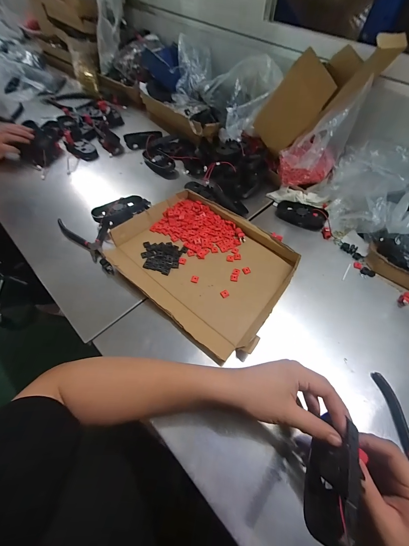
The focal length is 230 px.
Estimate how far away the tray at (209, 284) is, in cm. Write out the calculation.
Edge pixels: (111, 231), (261, 327)
Physical span ~ 35.4 cm
Apparent span = sqrt((261 - 111)**2 + (327 - 231)**2) = 178 px
Depth = focal length * physical span / apparent span = 230 * 35.4 / 178 = 45.7 cm
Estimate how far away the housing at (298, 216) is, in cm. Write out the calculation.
Edge pixels: (276, 208), (326, 222)
Physical span ~ 12.4 cm
Apparent span = sqrt((326 - 276)**2 + (222 - 208)**2) = 52 px
Depth = focal length * physical span / apparent span = 230 * 12.4 / 52 = 54.8 cm
